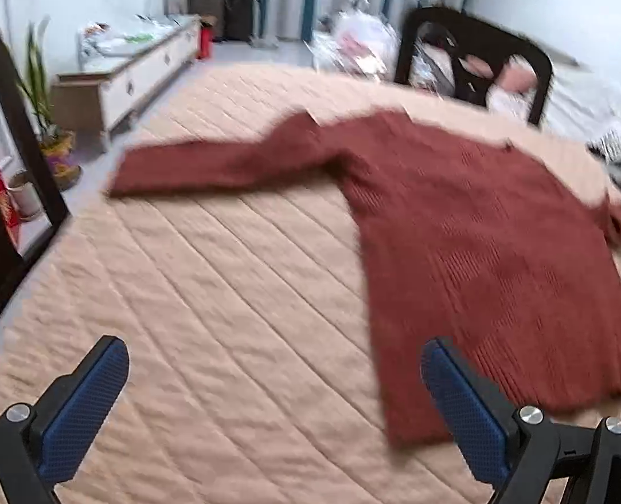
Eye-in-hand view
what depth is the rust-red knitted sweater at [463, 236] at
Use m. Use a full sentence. Seen from the camera, the rust-red knitted sweater at [463, 236] lies at a depth of 0.266 m.
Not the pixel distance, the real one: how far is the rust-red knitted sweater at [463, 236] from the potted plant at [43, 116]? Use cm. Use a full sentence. The rust-red knitted sweater at [463, 236] and the potted plant at [43, 116] sit about 161.0 cm from each other.
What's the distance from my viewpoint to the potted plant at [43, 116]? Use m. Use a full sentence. In camera coordinates, the potted plant at [43, 116] has a depth of 1.106 m.
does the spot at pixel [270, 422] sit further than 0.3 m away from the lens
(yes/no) no
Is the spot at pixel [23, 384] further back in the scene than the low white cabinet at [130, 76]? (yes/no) no
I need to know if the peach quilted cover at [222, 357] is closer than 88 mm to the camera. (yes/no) no
